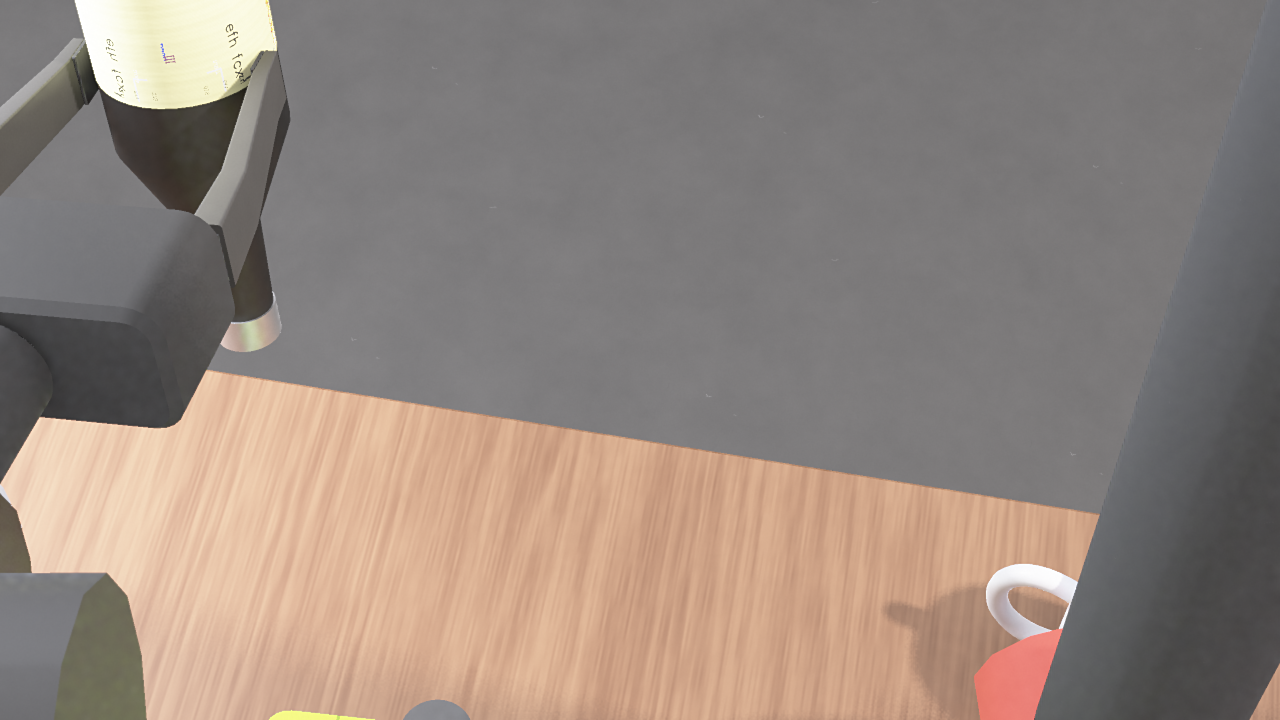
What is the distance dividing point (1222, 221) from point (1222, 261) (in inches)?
0.41

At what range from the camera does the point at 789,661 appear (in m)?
1.02

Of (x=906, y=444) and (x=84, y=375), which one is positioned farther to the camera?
(x=906, y=444)

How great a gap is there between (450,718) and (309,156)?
1.16 meters

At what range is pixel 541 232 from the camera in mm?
1918

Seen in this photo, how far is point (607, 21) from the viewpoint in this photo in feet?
6.74

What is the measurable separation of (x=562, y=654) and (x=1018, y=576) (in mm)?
216

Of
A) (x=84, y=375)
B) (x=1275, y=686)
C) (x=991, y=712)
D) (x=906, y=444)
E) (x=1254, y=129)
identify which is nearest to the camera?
(x=1254, y=129)

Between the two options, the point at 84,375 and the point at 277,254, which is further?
the point at 277,254

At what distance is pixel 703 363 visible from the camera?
1847 mm

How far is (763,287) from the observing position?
74.44 inches

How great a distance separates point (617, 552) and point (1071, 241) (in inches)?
38.68

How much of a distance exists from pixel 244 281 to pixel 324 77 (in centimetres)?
107.0

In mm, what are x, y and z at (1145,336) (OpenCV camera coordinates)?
(437, -20, 1871)

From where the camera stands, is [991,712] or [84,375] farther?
[991,712]

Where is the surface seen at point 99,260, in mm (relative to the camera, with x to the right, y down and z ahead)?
(-190, -35, 760)

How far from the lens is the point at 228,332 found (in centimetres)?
99.0

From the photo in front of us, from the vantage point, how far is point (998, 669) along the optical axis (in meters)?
0.86

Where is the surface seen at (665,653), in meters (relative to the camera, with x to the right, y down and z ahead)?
(0.012, 0.138, 1.018)

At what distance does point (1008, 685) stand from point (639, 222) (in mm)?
1115

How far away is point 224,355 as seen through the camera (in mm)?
1842

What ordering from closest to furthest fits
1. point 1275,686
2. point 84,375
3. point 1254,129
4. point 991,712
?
point 1254,129
point 84,375
point 991,712
point 1275,686

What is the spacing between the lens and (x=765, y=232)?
192.3 cm
